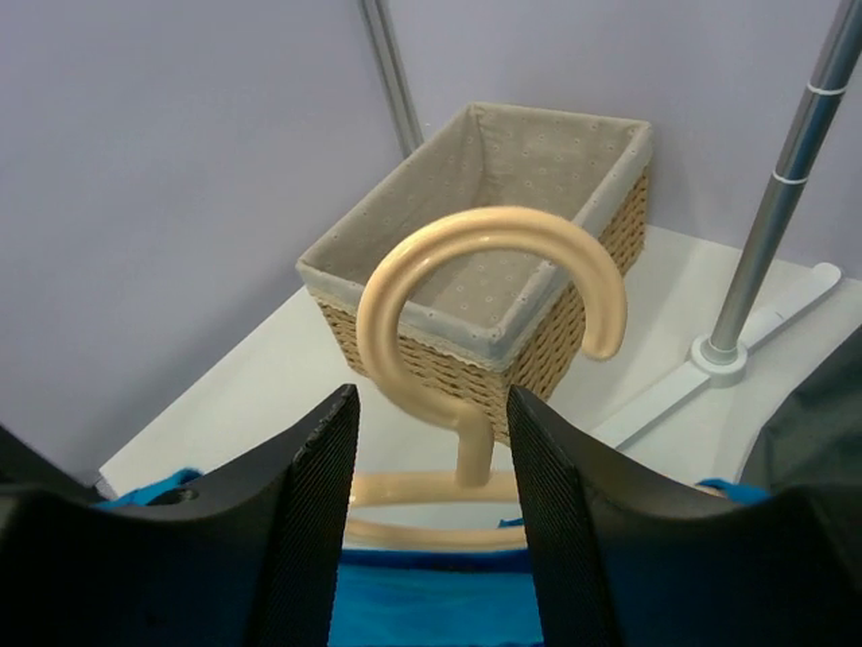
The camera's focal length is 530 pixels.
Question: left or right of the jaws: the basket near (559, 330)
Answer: The basket near (559, 330)? right.

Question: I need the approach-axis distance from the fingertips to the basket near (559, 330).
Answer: About 271 mm.

